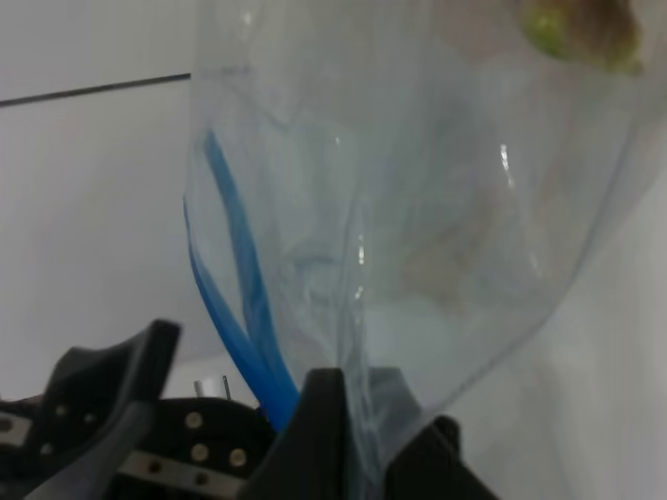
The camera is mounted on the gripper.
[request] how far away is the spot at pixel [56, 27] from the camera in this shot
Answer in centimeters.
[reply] 42.1 cm
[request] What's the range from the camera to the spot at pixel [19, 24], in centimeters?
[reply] 41.5 cm
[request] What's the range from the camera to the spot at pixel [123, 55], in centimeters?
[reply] 43.8 cm
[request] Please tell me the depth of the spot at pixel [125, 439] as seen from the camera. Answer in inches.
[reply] 3.8 in
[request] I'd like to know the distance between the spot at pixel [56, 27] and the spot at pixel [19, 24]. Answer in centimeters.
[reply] 2.3 cm
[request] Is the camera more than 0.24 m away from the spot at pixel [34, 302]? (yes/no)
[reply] yes
